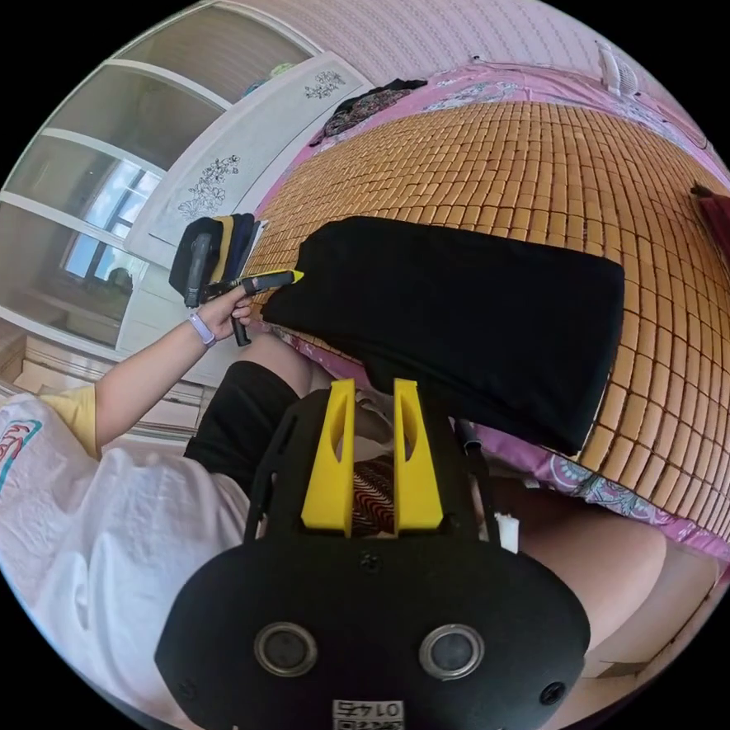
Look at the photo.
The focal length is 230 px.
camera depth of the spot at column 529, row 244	9.1 inches.
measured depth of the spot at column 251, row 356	19.8 inches.
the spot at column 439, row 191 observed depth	14.6 inches.
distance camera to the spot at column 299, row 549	1.7 inches.
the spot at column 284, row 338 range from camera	22.3 inches.
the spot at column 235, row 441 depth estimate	13.7 inches.
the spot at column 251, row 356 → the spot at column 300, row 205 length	24.4 inches.
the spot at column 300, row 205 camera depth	29.1 inches.
